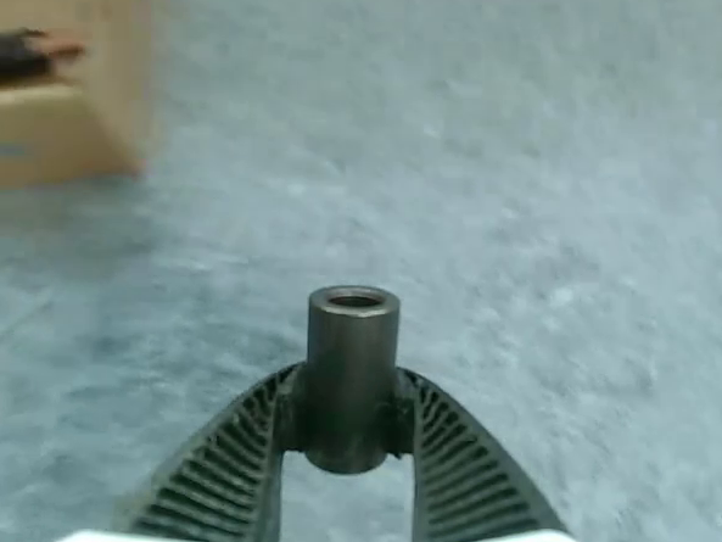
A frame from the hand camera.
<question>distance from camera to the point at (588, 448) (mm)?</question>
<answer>About 189 millimetres.</answer>
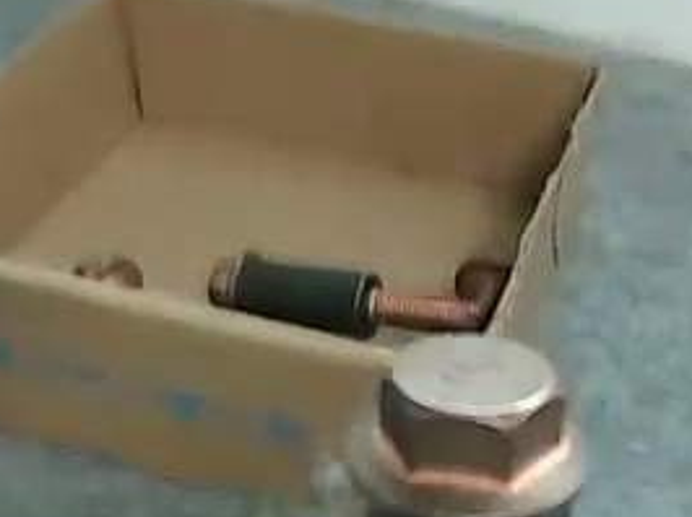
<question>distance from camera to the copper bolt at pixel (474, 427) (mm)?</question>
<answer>About 91 millimetres.</answer>
